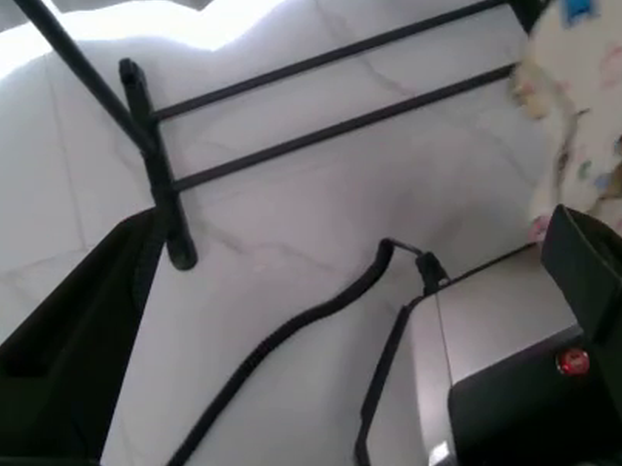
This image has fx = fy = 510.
Which is nearest the camera out of point (567, 334) and point (210, 88)? Answer in JSON.

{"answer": "point (567, 334)"}

How far is point (303, 312) located from point (365, 142)? (Unit: cm) Answer in JSON.

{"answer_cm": 29.8}

Compute the depth of point (510, 247) in camera coordinates. (Unit: cm) Answer in JSON.

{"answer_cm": 77.2}

Which is farther away in this picture, point (216, 465) or point (365, 142)? Answer in JSON.

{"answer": "point (365, 142)"}

